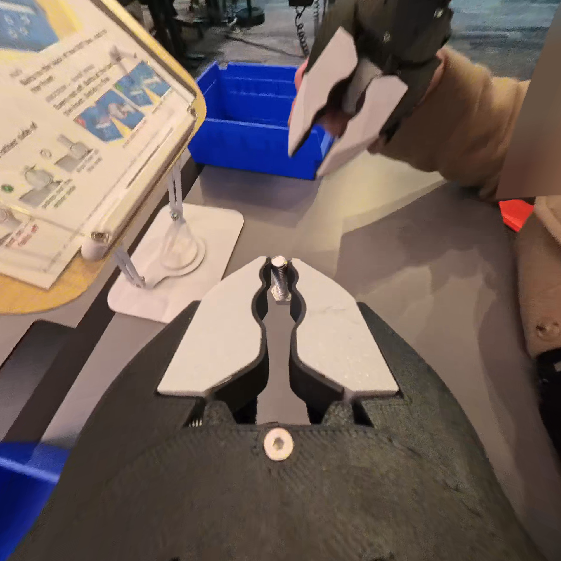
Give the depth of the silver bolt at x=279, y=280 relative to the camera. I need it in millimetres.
About 148 millimetres from the camera.
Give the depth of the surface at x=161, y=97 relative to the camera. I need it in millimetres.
About 276 millimetres from the camera.
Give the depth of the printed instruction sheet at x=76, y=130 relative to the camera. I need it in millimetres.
About 214 millimetres from the camera.
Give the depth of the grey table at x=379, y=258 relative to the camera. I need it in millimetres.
About 375 millimetres from the camera.
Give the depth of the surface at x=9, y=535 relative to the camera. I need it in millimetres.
About 242 millimetres from the camera.
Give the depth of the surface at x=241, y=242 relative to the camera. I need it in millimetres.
About 408 millimetres from the camera.
